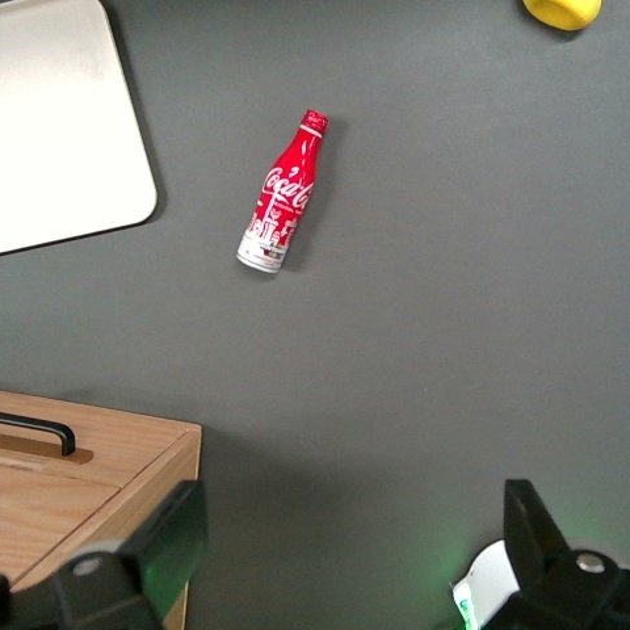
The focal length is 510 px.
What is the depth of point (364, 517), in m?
0.69
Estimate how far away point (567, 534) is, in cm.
67.9
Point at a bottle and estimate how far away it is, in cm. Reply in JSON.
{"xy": [289, 183], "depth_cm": 55.7}
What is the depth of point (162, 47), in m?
0.58
